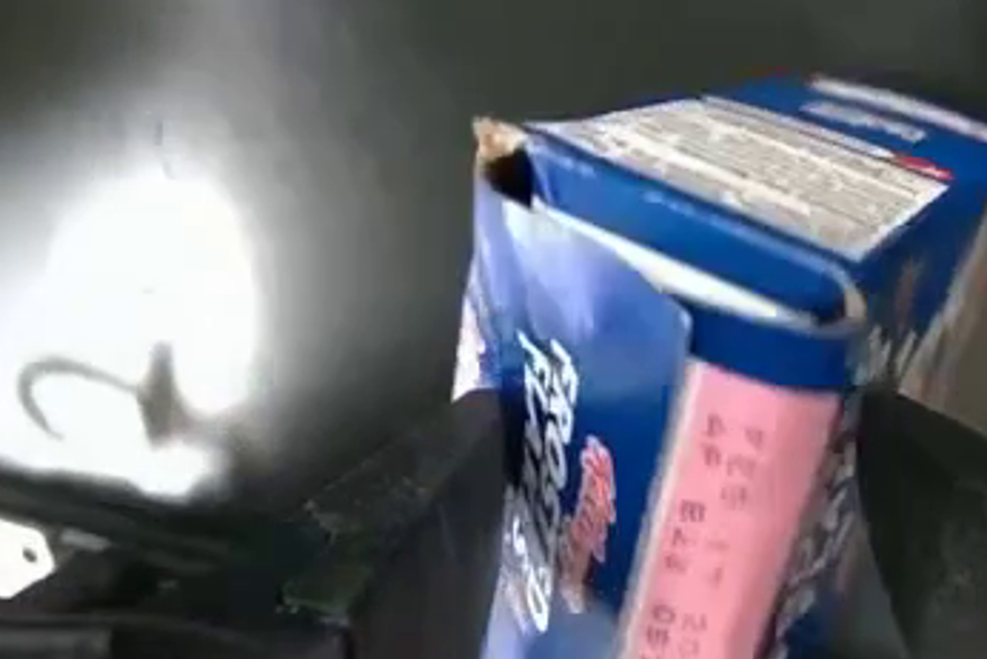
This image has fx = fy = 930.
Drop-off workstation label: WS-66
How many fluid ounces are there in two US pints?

Two US pints equal 32 US fluid ounces.

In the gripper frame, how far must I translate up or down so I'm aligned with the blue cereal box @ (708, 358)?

Up 0.7in.

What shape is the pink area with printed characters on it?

It is a long, narrow rectangle.

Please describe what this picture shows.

A close-up, slightly blurry view shows a blue packaged box with a pink printed strip between two dark gripper fingers, against a dark grey background with a bright patch of light.

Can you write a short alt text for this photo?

A worn blue box of frosted flakes held between dark gripper fingers, with a bright glare on the left.

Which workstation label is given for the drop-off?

The drop-off workstation label is WS-66.

